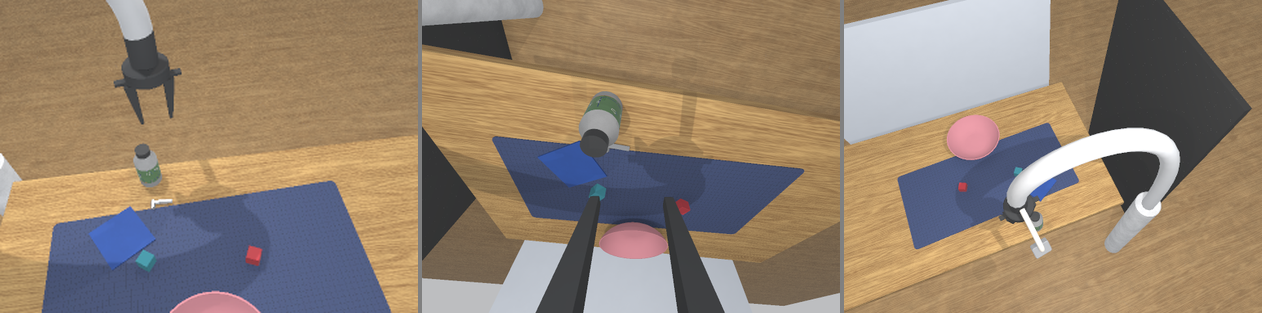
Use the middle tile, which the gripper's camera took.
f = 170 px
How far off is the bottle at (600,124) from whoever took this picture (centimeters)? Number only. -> 18.7
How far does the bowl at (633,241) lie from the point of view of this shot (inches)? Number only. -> 21.3
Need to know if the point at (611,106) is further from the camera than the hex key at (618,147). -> no
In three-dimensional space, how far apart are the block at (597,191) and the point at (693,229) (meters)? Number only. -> 0.322
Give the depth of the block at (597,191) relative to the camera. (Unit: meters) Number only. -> 0.363
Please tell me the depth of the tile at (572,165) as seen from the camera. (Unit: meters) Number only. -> 0.336
